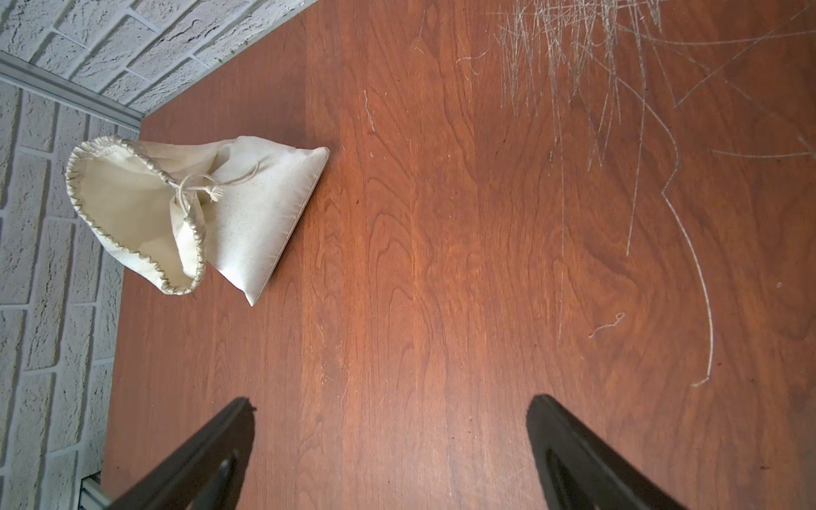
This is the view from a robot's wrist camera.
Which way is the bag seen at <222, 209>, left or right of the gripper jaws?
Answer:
left
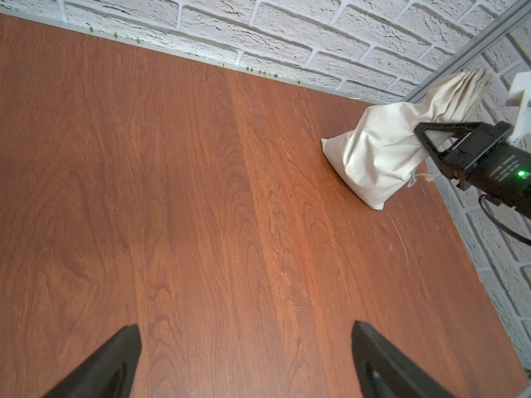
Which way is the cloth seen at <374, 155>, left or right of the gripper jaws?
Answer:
right
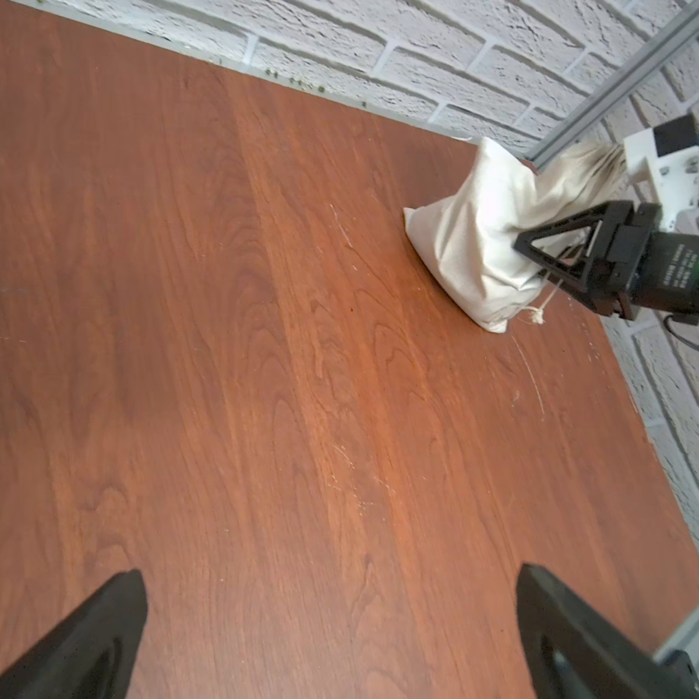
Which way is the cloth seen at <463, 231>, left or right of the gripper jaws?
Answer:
right
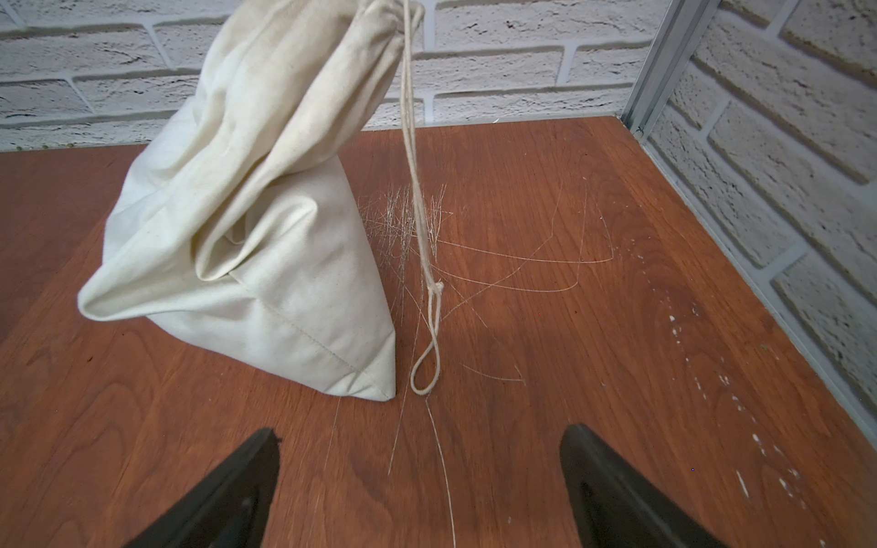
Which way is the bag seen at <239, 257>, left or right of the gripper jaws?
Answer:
left
